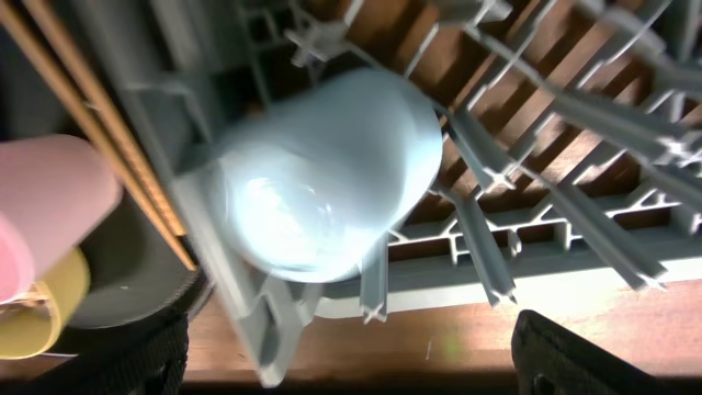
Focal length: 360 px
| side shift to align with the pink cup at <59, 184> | 16cm to the left |
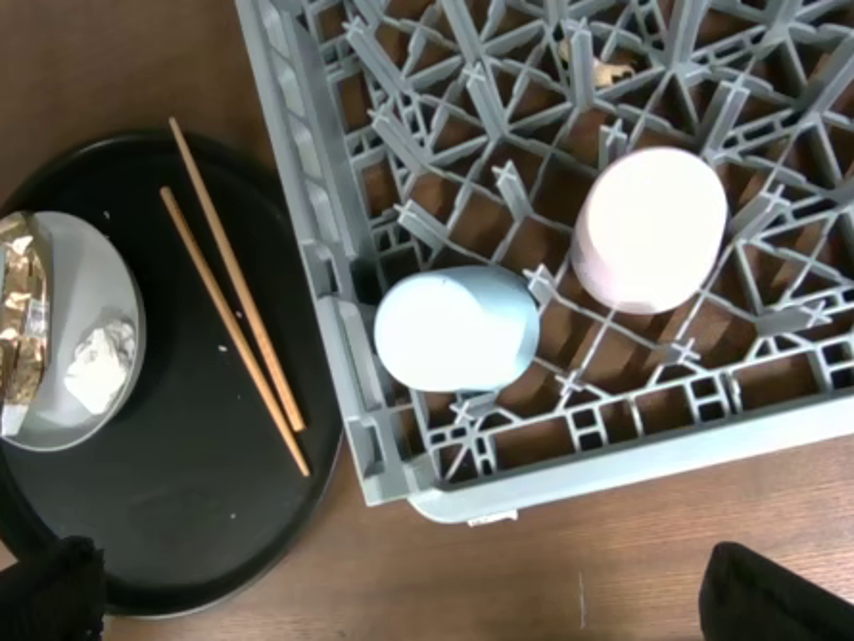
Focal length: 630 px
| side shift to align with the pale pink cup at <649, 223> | 11cm to the right |
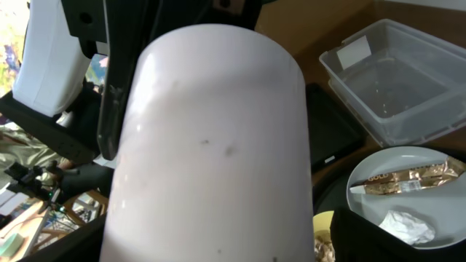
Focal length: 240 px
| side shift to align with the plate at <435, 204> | 33cm to the right |
